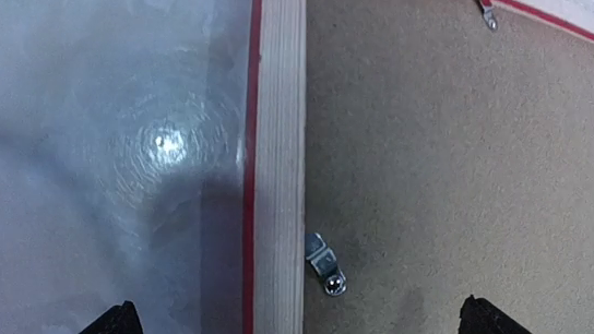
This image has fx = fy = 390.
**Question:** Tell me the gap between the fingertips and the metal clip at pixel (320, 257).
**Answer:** Approximately 2.8cm

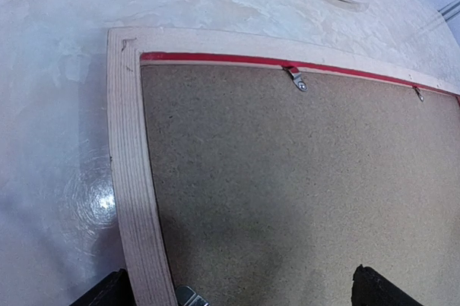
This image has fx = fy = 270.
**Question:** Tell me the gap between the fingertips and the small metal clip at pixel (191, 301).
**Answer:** Approximately 2.1cm

